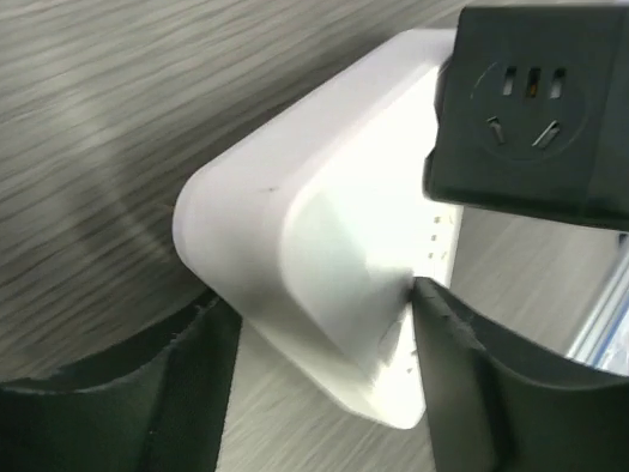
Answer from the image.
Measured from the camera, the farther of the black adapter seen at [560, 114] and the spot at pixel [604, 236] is the spot at pixel [604, 236].
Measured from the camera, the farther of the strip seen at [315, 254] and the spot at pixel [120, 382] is the strip seen at [315, 254].
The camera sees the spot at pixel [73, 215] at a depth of 12 cm.
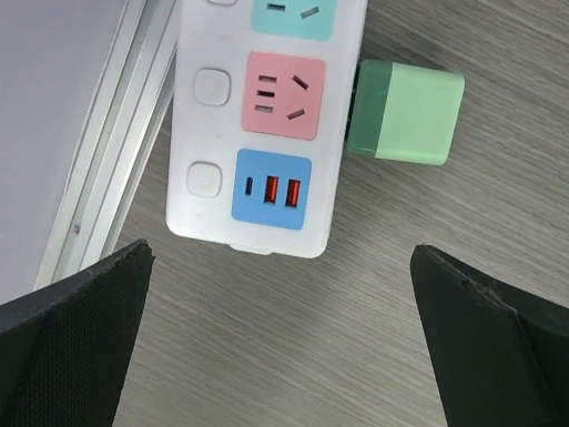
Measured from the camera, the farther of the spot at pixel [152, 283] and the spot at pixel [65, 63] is the spot at pixel [152, 283].
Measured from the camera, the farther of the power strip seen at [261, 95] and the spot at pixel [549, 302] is the power strip seen at [261, 95].
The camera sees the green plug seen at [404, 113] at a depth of 18 cm.
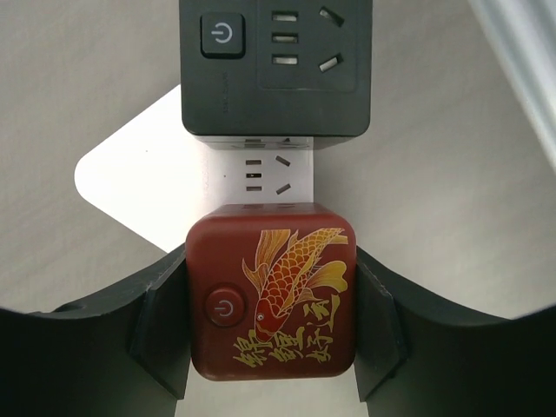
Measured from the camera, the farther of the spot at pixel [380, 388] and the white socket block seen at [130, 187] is the white socket block seen at [130, 187].
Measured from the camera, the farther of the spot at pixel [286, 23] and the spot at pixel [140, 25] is the spot at pixel [140, 25].
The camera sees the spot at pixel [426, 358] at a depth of 6 cm.
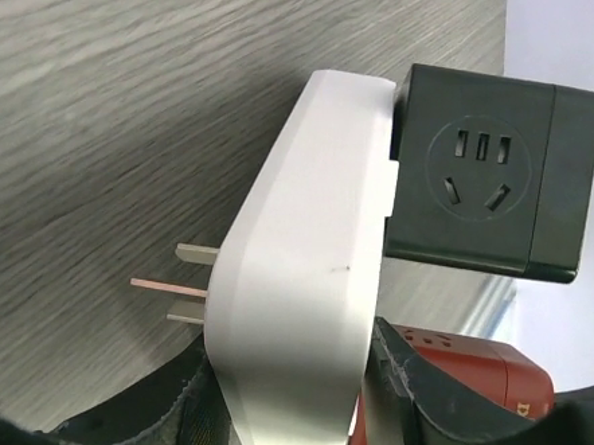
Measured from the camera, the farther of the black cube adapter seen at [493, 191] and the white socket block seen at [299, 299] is the black cube adapter.
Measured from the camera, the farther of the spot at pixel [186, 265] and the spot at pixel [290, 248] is the spot at pixel [186, 265].
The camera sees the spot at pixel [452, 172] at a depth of 15 cm.
